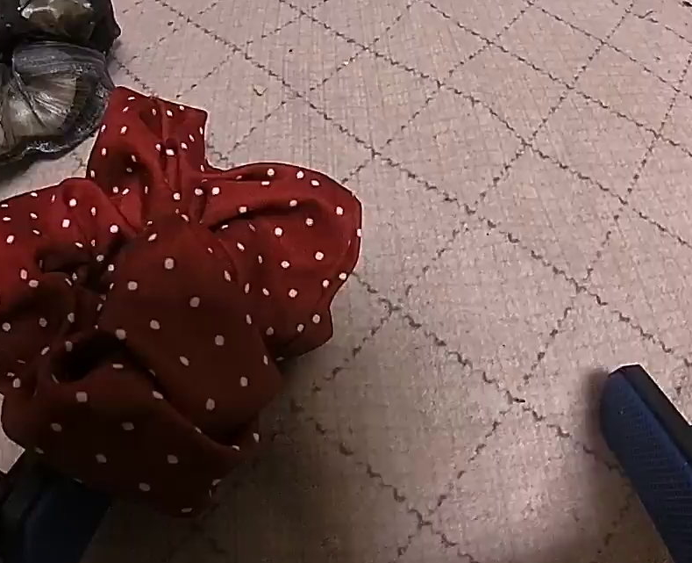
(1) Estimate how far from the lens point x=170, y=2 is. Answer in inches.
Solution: The depth is 7.7 in.
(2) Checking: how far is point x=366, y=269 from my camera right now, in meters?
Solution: It's 0.129 m away.
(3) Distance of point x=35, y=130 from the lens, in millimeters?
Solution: 140 mm, roughly.
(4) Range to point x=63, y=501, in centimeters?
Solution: Point x=63, y=501 sits about 7.4 cm away.
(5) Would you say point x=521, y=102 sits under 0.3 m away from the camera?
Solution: yes
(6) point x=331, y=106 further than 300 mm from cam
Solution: no
